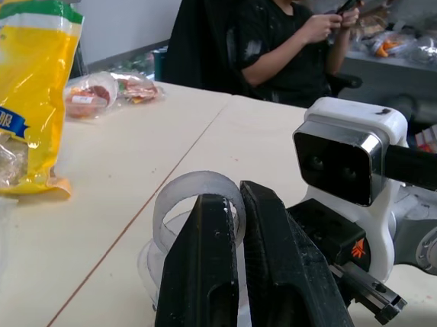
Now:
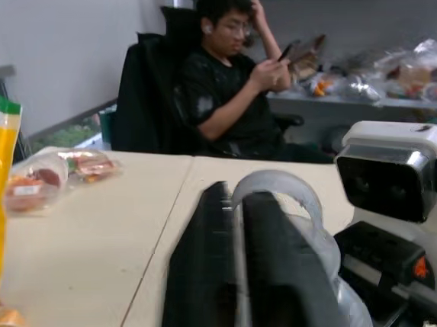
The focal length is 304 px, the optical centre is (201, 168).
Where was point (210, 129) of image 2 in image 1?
[254, 75]
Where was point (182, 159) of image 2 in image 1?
[221, 96]
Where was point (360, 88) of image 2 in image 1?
[430, 53]
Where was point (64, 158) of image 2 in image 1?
[115, 78]
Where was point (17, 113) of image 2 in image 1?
[80, 23]
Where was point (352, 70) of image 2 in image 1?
[427, 31]
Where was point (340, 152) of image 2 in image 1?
moved
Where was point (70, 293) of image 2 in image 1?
[108, 180]
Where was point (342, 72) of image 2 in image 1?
[415, 32]
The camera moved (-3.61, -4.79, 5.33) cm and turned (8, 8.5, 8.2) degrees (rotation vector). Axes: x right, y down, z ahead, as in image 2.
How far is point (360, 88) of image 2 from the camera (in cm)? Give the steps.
Same point in image 1: (430, 53)
Lens distortion: too large to triangulate
Depth by eye ≈ 138.4 cm
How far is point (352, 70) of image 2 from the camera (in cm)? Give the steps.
Same point in image 1: (427, 31)
Lens distortion: too large to triangulate
Depth by eye ≈ 147.9 cm
